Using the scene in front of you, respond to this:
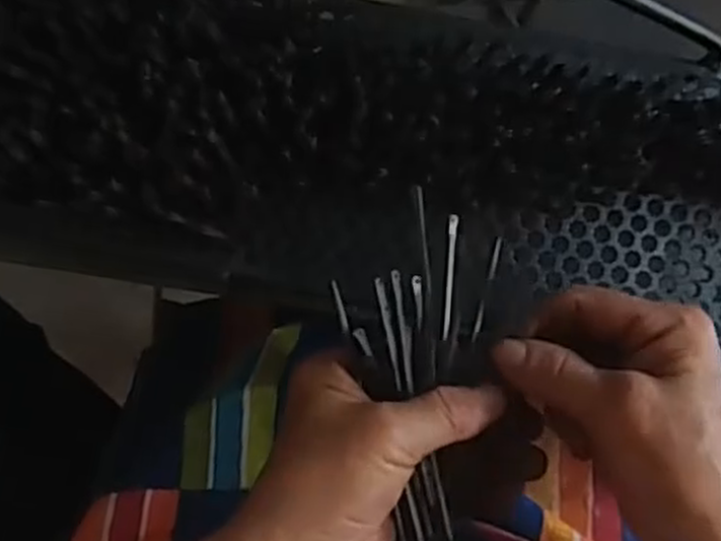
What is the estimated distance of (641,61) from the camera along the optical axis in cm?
38.6

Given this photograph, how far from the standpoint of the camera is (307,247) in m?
0.392

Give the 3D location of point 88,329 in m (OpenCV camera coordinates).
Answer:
(-0.350, 0.072, 1.034)

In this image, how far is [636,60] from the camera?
0.386 m

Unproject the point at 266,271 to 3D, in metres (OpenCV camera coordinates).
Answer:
(-0.046, -0.001, 0.391)

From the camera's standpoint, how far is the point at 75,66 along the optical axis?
1.145ft

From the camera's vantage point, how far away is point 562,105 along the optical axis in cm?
35.8

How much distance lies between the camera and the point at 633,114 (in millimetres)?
356

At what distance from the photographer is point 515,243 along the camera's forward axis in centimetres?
38.8

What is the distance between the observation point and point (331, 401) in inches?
12.80

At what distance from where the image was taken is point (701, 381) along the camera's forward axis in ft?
1.011
